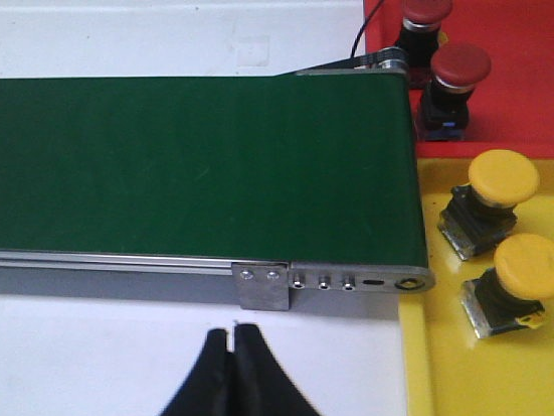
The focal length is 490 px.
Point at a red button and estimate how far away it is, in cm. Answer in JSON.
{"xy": [460, 64], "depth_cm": 33.4}
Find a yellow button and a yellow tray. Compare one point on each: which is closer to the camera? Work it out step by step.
Yellow button: at (524, 257), depth ≈ 26.4 cm
Yellow tray: at (481, 395), depth ≈ 30.1 cm
Compare the depths: 26.4 < 30.1
Closer: yellow button
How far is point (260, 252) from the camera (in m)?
0.288
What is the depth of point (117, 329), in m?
0.349
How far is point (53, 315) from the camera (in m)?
0.360
